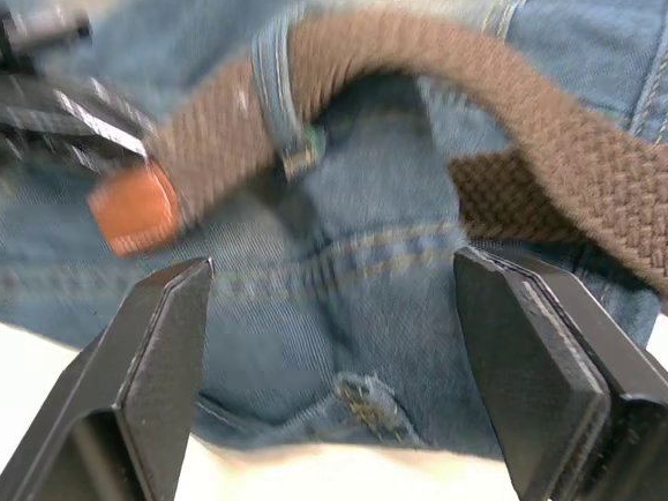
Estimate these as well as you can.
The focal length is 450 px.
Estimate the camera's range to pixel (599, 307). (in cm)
7.0
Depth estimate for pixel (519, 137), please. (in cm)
9.9
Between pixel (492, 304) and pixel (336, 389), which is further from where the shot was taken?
pixel (336, 389)
